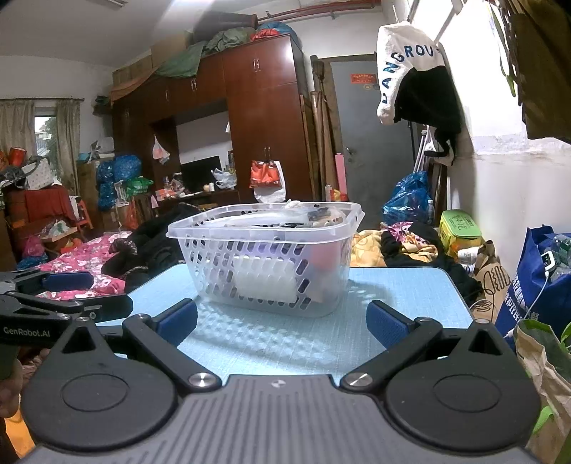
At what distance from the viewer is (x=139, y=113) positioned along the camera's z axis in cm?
282.6

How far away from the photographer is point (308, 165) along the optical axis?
2.49m

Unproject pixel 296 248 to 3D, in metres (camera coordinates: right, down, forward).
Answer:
(0.015, 0.011, 0.320)

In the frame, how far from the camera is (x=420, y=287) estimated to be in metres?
0.38

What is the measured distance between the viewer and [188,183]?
10.311 ft

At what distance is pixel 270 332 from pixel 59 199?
3279mm

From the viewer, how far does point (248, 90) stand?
2.40 meters

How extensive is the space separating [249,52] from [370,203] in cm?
207.4

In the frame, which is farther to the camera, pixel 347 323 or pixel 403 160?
pixel 403 160

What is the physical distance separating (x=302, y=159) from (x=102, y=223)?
8.771 feet

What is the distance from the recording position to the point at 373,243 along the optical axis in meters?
1.23

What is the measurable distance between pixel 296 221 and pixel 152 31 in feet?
12.82

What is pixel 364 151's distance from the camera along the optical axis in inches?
101.28

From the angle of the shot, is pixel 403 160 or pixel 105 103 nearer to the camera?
pixel 403 160

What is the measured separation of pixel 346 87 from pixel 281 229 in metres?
2.71

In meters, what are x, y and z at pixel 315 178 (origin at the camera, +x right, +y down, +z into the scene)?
(0.323, -0.608, 2.639)

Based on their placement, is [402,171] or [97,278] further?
[402,171]

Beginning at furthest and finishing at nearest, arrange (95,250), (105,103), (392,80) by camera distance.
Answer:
(105,103) > (95,250) > (392,80)

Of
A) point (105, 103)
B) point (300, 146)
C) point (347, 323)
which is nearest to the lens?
point (347, 323)

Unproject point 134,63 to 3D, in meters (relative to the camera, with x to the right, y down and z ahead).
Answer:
(-2.072, -2.435, 2.663)

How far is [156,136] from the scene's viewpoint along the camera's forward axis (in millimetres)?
2973

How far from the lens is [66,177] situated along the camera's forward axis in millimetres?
2603

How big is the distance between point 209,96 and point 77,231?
7.152ft
